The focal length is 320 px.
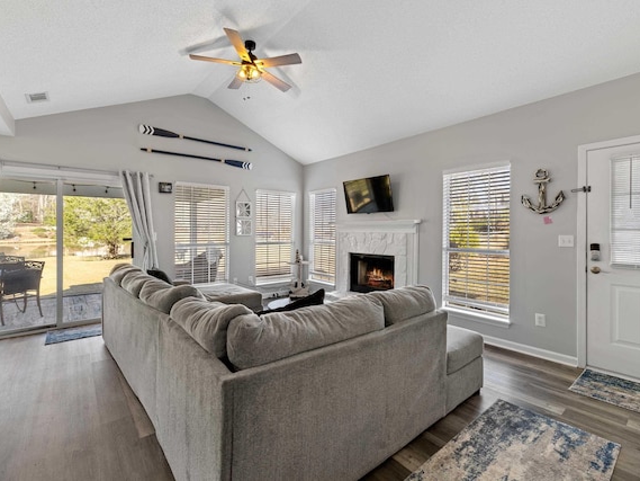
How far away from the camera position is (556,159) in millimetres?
3197

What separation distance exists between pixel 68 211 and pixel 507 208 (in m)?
5.43

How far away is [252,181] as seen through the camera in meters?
5.78

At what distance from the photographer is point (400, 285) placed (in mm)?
4588

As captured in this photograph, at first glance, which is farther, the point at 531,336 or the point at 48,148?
the point at 48,148

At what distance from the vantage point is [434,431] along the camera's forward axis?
2065 millimetres

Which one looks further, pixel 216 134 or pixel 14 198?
pixel 216 134

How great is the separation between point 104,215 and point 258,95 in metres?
2.73

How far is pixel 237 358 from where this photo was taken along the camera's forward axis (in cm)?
128

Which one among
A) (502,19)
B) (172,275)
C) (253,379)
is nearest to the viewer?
(253,379)

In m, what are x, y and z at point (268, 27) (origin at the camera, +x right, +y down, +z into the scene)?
(-0.52, -2.16, 3.29)

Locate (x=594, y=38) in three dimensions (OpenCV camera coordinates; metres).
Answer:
(2.18, -1.60, 2.57)

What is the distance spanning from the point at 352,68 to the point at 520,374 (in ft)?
11.4

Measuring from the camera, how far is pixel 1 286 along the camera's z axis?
393 cm

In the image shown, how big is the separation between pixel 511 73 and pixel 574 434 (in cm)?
300

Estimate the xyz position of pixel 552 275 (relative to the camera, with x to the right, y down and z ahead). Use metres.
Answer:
(2.33, 0.35, 3.24)

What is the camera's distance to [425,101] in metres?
3.78

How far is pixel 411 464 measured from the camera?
177 cm

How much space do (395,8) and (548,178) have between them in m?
2.17

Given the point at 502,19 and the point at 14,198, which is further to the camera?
the point at 14,198

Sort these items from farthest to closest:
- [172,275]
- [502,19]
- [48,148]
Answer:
1. [172,275]
2. [48,148]
3. [502,19]

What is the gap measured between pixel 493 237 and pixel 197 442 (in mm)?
3539

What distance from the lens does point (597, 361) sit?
300cm
